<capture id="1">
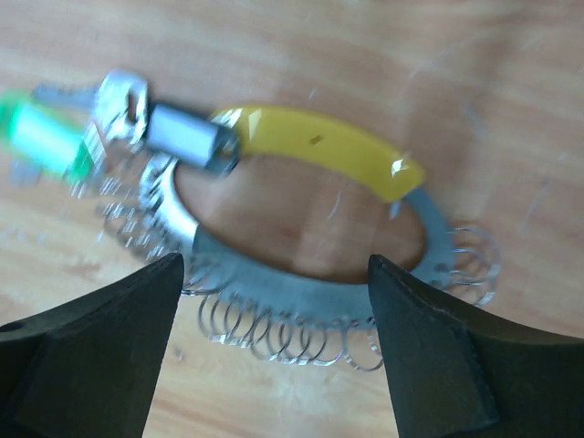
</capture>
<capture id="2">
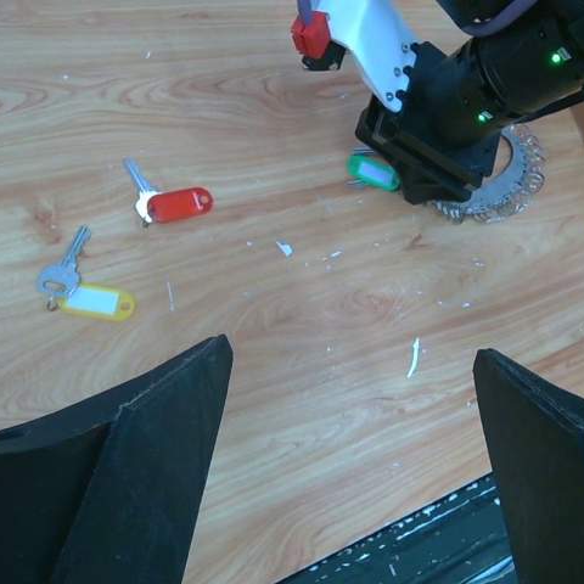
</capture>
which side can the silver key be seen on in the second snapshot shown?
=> left
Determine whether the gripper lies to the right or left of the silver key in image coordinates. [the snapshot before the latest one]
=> right
